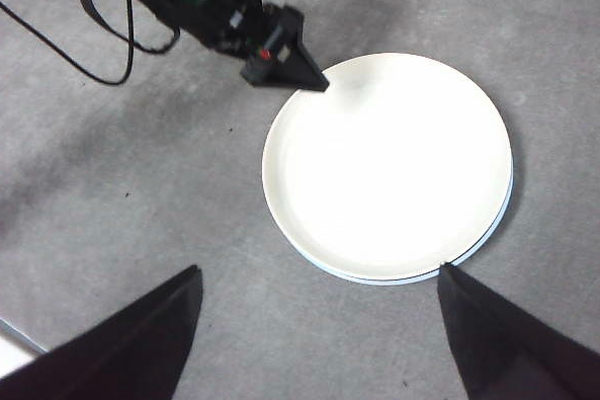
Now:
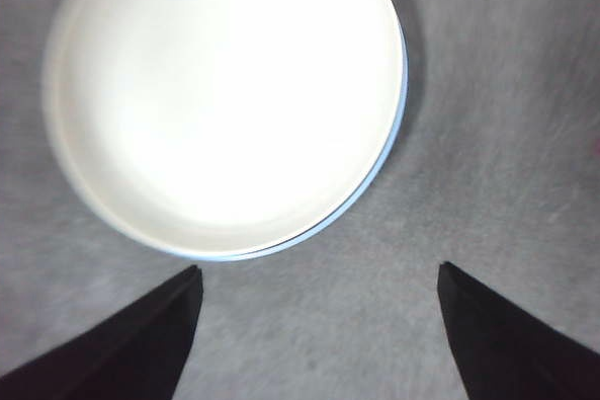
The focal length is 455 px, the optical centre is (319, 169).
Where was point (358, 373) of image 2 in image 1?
[441, 397]
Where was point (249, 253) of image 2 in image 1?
[378, 282]
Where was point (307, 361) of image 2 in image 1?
[401, 379]
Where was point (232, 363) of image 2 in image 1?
[342, 367]
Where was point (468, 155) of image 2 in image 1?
[549, 253]
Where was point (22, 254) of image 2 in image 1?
[204, 255]
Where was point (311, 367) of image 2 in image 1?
[404, 384]
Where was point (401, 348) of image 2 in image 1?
hidden
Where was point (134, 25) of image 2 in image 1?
[321, 121]
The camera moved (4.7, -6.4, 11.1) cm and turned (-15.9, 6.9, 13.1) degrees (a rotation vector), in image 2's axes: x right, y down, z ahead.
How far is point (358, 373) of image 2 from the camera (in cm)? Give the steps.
Same point in image 1: (441, 397)
Lens distortion: small
Corrected for the turn = (441, 397) rotated by (15.9, -6.9, -13.1) degrees = (406, 229)
Parallax in y = 229 − 373 = -144 px
Pixels from centre = 229 − 169 = 60 px
Depth = (focal length × move down − pixels from centre × move ahead) / parallax = (455 × (-6.4) − 60 × 11.1) / (-144) = (-2912 − 666) / (-144) = -3578 / (-144) = 24.8 cm
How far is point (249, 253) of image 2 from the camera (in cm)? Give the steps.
Same point in image 1: (378, 282)
Lens distortion: small
Corrected for the turn = (378, 282) rotated by (15.9, -6.9, -13.1) degrees = (331, 144)
Parallax in y = 144 − 253 = -109 px
Pixels from centre = 144 − 169 = -25 px
Depth = (focal length × move down − pixels from centre × move ahead) / parallax = (455 × (-6.4) − (-25) × 11.1) / (-109) = (-2912 − (-277.5)) / (-109) = -2634.5 / (-109) = 24.2 cm
